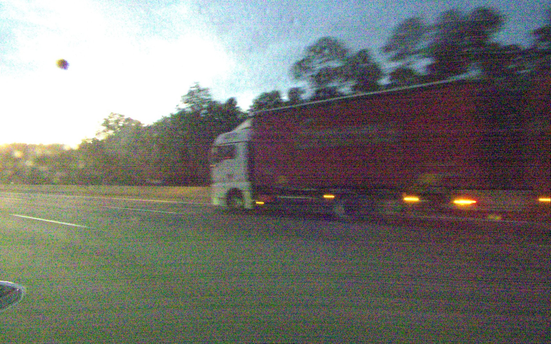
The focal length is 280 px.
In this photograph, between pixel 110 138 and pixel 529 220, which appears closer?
pixel 529 220

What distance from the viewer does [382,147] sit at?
8642 mm

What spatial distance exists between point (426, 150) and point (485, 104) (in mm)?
1727

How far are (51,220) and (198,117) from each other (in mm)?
43320

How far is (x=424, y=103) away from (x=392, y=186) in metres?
2.70

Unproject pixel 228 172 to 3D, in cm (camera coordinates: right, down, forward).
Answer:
(-202, -20, 1201)

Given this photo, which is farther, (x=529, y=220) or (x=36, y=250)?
(x=529, y=220)

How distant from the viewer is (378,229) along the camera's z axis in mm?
8021

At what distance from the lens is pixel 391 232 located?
7.68 meters

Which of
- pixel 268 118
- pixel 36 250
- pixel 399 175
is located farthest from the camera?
pixel 268 118

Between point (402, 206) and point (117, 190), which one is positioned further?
point (117, 190)

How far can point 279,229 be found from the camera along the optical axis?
8009mm

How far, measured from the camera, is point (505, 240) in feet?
21.7

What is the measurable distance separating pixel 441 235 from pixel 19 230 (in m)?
11.9

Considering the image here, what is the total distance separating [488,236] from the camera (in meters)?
7.02

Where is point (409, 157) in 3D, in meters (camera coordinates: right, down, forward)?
(3.90, -0.55, 8.25)

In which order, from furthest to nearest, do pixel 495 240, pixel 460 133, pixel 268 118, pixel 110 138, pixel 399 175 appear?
pixel 110 138
pixel 268 118
pixel 399 175
pixel 460 133
pixel 495 240

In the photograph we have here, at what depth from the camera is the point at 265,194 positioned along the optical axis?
1105cm

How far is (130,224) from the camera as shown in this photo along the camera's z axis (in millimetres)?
8988

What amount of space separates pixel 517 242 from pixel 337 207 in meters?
4.65

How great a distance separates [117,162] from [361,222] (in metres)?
62.2

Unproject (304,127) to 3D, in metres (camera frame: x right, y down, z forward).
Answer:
(1.02, -1.70, 10.07)

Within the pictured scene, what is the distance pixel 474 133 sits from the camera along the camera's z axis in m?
7.42
